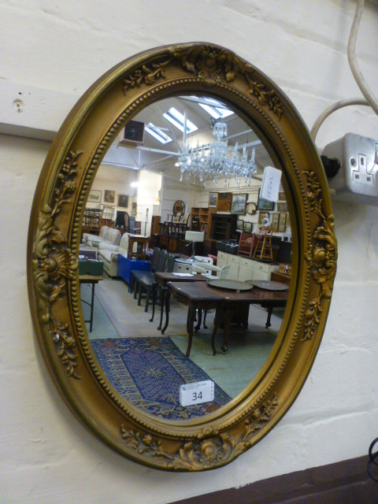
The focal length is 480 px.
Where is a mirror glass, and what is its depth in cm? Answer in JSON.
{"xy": [224, 237], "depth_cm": 69.6}
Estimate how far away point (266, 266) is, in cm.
70.7
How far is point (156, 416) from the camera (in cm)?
63.6
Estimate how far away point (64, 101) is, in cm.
58.9
